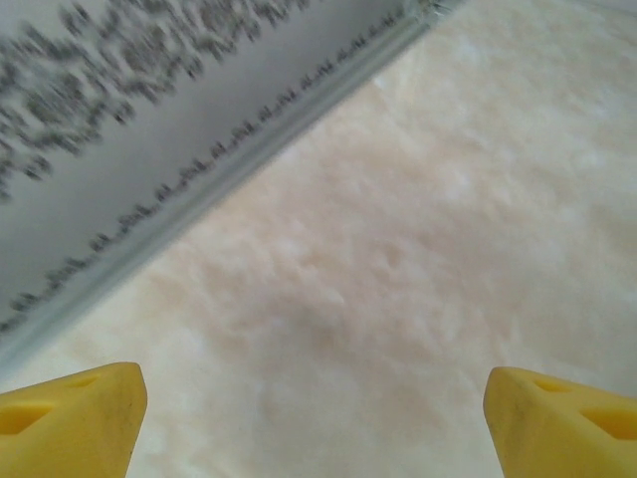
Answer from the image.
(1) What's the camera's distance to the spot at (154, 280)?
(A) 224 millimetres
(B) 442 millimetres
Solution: A
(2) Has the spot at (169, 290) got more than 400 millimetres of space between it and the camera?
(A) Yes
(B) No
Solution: B
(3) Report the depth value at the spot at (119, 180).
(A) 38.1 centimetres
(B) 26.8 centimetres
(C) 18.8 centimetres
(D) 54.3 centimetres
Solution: B
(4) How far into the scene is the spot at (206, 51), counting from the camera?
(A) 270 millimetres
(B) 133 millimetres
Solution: A
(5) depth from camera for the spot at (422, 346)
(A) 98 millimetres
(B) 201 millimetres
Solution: B
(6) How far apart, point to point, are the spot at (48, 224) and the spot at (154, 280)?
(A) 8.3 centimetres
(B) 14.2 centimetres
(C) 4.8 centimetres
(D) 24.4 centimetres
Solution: A
